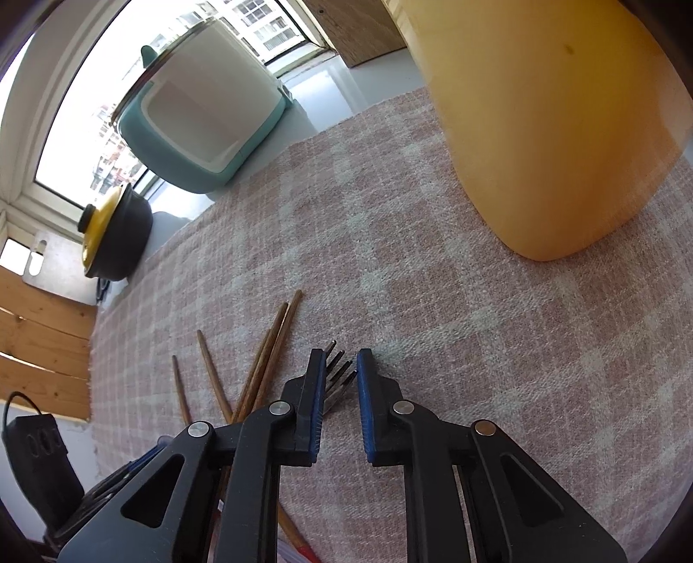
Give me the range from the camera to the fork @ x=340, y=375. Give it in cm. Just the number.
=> 12.8
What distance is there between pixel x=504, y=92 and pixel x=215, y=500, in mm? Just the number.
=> 127
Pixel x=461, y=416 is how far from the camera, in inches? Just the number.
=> 3.9
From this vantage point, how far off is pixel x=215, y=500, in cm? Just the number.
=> 5.1
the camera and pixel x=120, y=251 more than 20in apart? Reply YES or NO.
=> NO
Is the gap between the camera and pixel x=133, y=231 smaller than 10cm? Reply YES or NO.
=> NO
